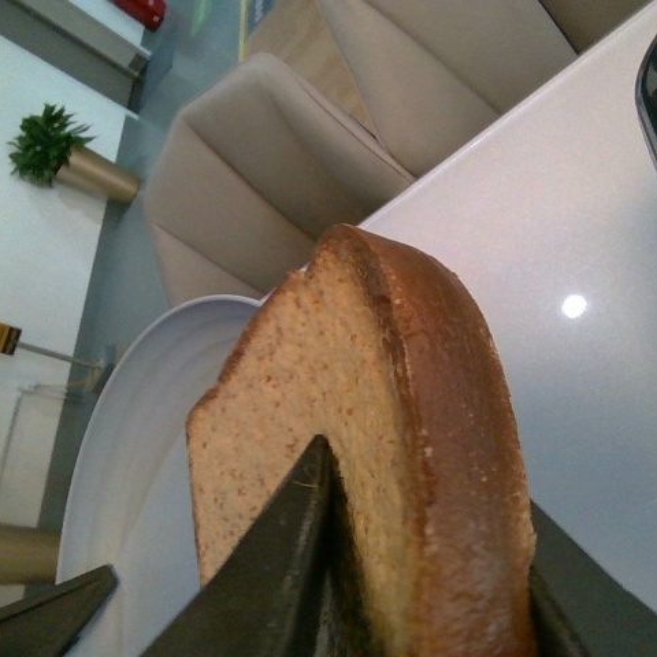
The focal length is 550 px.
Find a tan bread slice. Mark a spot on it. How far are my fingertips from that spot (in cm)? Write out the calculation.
Where the fingertips would meet: pixel (390, 457), depth ≈ 10.0 cm
Tan bread slice: pixel (370, 355), depth ≈ 7.9 cm
Forward = object depth - fingertip depth = 7.9 - 10.0 = -2.1 cm
Right of the fingertips ≈ -0.5 cm
Down from the fingertips ≈ -1.9 cm
Distance = √(forward² + right² + down²) = √((-2.1)² + (-0.5)² + (-1.9)²) = 2.9 cm
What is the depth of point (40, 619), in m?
0.225
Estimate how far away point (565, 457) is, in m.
0.388
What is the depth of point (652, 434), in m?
0.352
